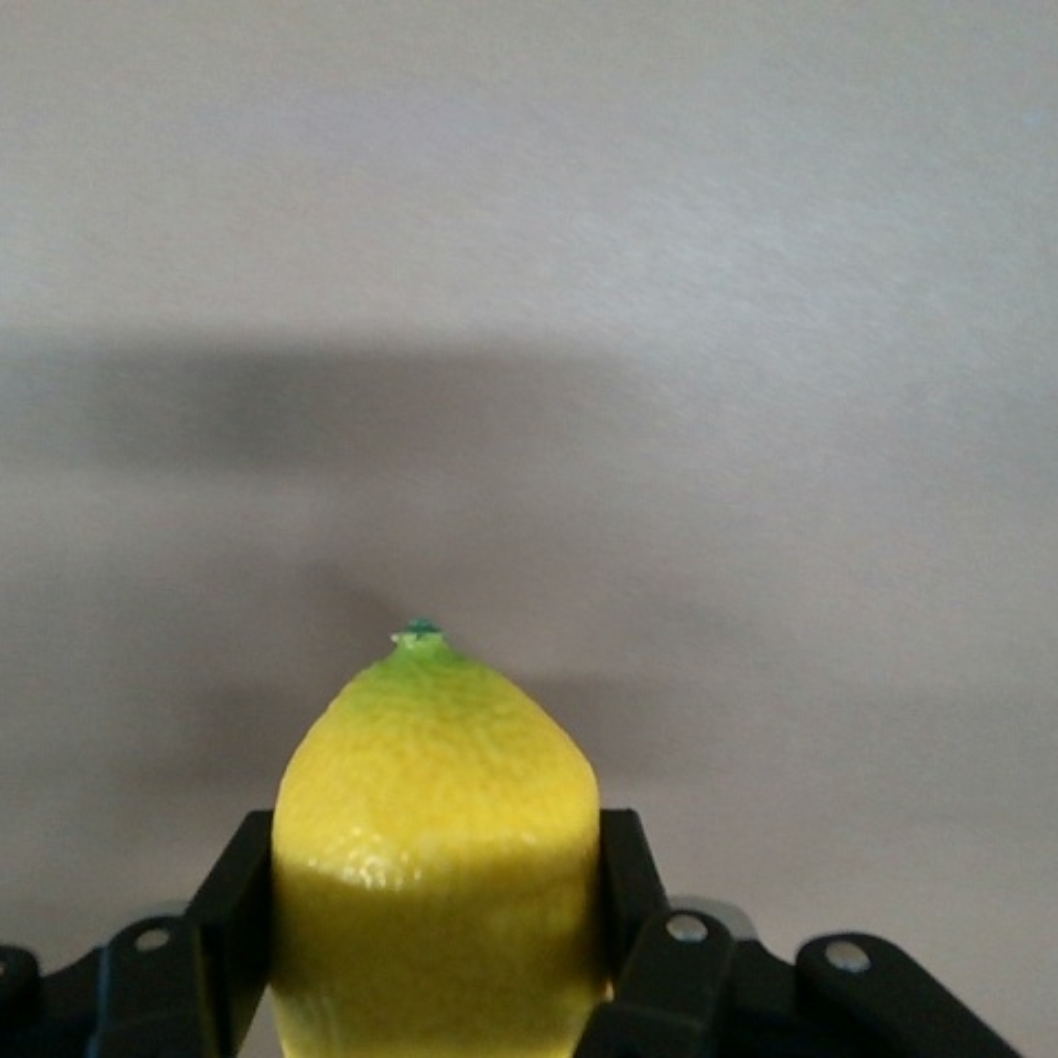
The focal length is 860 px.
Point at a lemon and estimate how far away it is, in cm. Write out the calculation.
Position in the image: (437, 816)
Edge pixels: (274, 839), (598, 839)
Apparent span = 598 − 274 = 324 px
Real span ≈ 5.2 cm
Distance = focal length × real span ÷ apparent span = 860 × 5.2 ÷ 324 = 13.8 cm
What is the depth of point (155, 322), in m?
0.209
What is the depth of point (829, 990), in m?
0.100
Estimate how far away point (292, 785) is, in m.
0.139
